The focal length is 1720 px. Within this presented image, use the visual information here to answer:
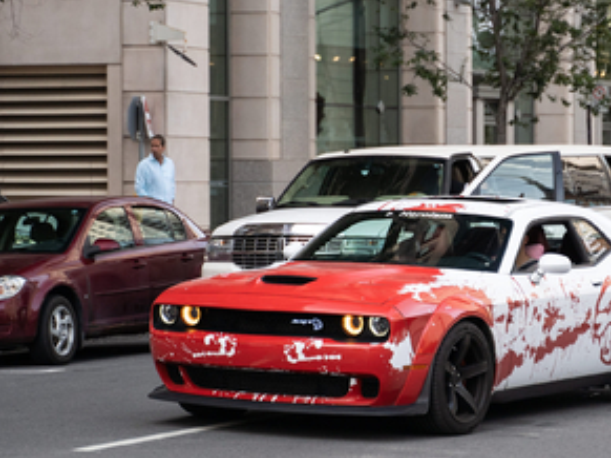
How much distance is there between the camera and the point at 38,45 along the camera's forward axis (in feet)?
92.9

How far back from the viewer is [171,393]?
10.2 meters

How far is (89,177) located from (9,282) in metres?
14.1

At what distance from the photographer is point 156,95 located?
27646mm

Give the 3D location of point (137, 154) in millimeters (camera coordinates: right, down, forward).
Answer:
(-2679, -1191, 27777)

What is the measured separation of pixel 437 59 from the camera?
3146 cm

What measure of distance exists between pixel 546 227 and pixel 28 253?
564cm

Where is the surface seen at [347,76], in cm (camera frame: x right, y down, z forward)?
(82, -295, 3341)

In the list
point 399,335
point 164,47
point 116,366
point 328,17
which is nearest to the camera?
point 399,335

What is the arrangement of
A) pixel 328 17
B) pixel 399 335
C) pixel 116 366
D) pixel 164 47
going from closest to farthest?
pixel 399 335
pixel 116 366
pixel 164 47
pixel 328 17

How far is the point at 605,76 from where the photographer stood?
4291 cm

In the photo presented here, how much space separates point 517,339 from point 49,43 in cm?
1911

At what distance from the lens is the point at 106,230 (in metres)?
15.9

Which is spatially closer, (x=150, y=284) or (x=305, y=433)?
(x=305, y=433)

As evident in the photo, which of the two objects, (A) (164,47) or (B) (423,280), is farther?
(A) (164,47)

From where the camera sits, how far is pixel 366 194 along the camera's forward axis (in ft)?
57.9

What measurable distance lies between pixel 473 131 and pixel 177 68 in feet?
34.7

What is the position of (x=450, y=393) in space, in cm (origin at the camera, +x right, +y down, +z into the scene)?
(83, 94, 979)

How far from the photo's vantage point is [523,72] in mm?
29891

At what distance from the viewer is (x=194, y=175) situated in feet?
92.6

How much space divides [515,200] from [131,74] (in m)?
17.2

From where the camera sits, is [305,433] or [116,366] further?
[116,366]

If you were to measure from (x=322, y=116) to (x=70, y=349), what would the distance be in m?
18.3
